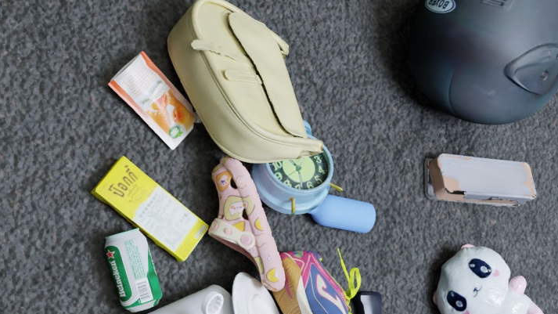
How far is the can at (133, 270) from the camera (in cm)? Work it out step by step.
Edges: (123, 231), (145, 310)
Physical size across the view ~ 10.4 cm
Size in pixels = sqrt((145 - 123)**2 + (310 - 231)**2) = 82 px
Focal length ~ 720 px
Depth = focal length * physical size / size in pixels = 720 * 10.4 / 82 = 91.3 cm
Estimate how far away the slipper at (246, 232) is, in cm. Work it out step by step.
Edges: (227, 156), (274, 291)
Physical size across the view ~ 19.5 cm
Size in pixels = sqrt((274 - 227)**2 + (291 - 156)**2) = 143 px
Depth = focal length * physical size / size in pixels = 720 * 19.5 / 143 = 98.2 cm
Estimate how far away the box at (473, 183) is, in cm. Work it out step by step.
Edges: (424, 176), (535, 185)
Physical size across the view ~ 19.3 cm
Size in pixels = sqrt((535 - 424)**2 + (185 - 176)**2) = 111 px
Depth = focal length * physical size / size in pixels = 720 * 19.3 / 111 = 125.2 cm
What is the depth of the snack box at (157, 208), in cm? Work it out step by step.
Edges: (106, 174), (196, 245)
Physical size across the view ~ 15.2 cm
Size in pixels = sqrt((196 - 106)**2 + (245 - 174)**2) = 115 px
Depth = focal length * physical size / size in pixels = 720 * 15.2 / 115 = 95.2 cm
